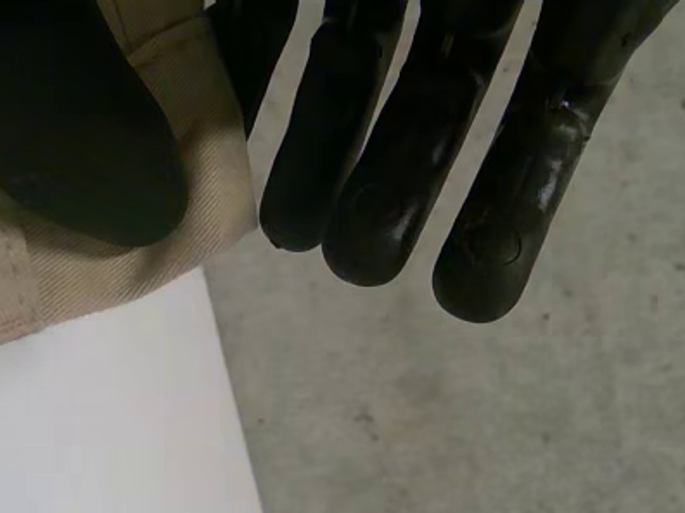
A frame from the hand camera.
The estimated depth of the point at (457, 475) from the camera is 57cm.
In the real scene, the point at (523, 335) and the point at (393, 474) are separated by 16cm, point to point.
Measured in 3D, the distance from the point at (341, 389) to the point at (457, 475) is 12cm.
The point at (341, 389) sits 58cm from the camera.
